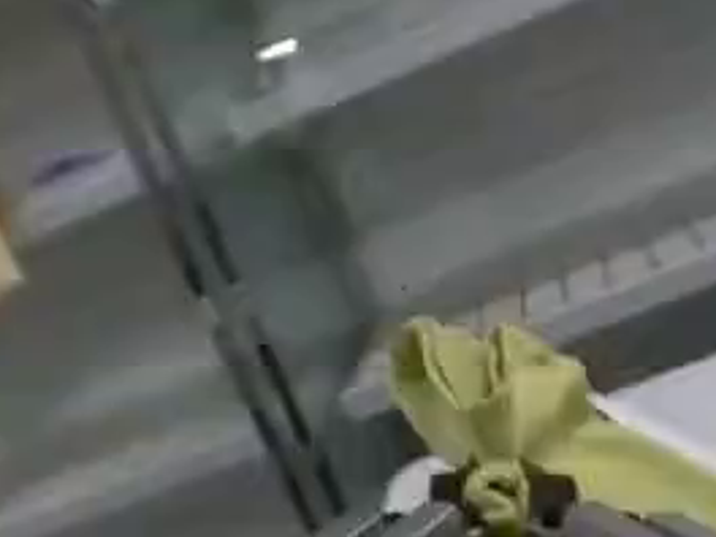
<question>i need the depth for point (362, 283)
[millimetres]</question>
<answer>1445 millimetres</answer>
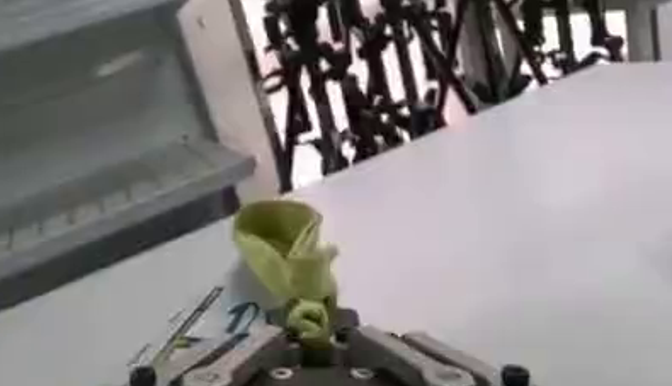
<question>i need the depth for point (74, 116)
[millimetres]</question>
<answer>1254 millimetres</answer>
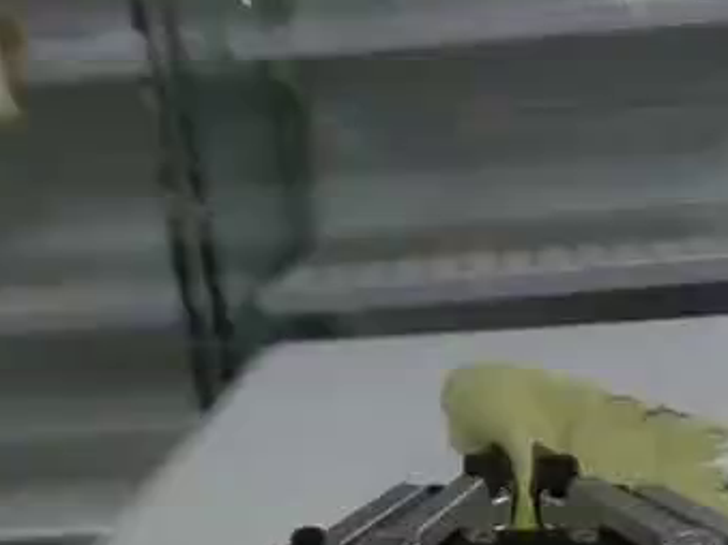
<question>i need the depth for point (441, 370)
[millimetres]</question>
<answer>525 millimetres</answer>
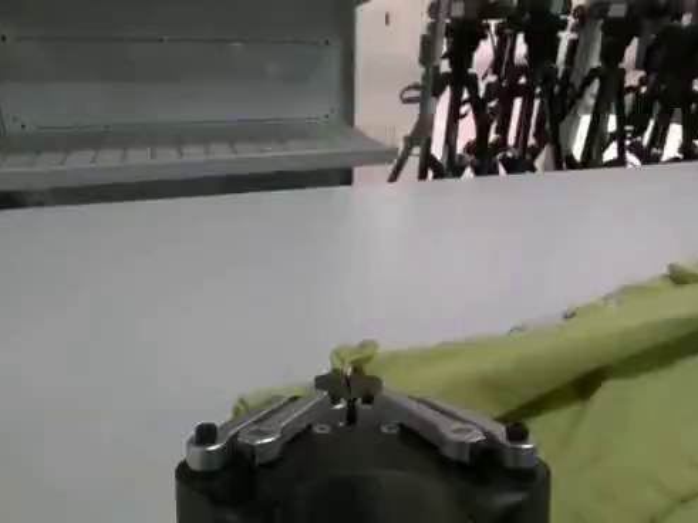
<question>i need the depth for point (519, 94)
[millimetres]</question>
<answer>1323 millimetres</answer>
